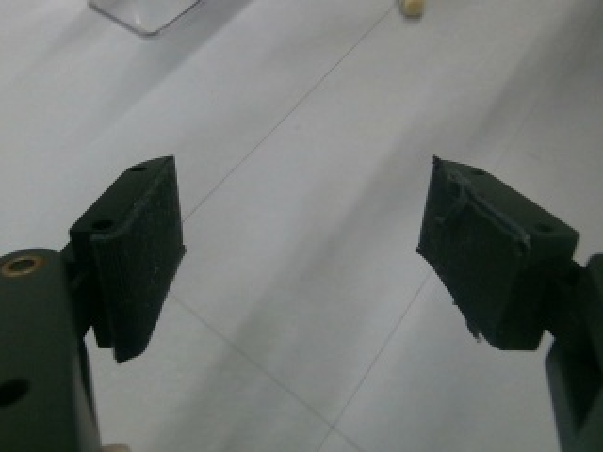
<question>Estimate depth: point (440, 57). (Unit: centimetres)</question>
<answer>Roughly 21.6 centimetres from the viewpoint.</answer>
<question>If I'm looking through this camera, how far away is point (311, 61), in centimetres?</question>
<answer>21.3 centimetres or so.</answer>
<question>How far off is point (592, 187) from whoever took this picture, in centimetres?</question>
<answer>The camera is 18.1 centimetres from point (592, 187).</answer>
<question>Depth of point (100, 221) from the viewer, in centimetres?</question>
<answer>It's 7.7 centimetres away.</answer>
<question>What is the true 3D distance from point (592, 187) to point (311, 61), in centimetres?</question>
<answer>About 14.1 centimetres, straight-line.</answer>
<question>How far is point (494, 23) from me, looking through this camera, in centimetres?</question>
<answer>It's roughly 22.9 centimetres from the lens.</answer>
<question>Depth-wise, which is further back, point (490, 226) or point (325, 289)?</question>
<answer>Point (325, 289) is the more distant one.</answer>
